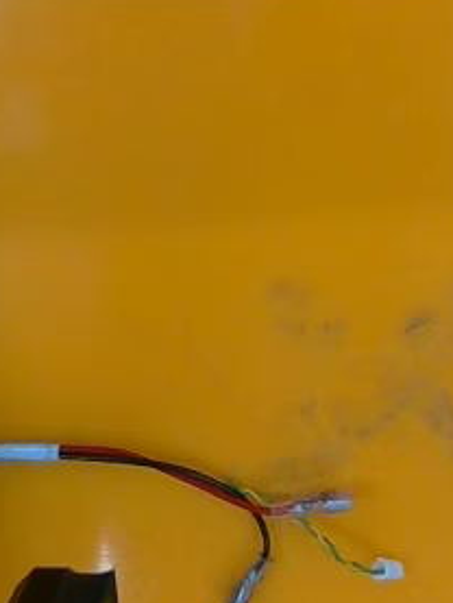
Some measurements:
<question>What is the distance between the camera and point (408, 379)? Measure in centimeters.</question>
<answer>24.1 centimeters</answer>
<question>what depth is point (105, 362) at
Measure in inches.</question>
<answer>9.8 inches</answer>
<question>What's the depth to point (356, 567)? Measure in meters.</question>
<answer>0.264 meters</answer>
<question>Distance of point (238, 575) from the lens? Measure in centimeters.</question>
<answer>26.9 centimeters</answer>
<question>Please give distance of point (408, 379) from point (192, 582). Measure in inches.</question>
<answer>3.6 inches</answer>
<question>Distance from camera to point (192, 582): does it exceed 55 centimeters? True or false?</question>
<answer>false</answer>
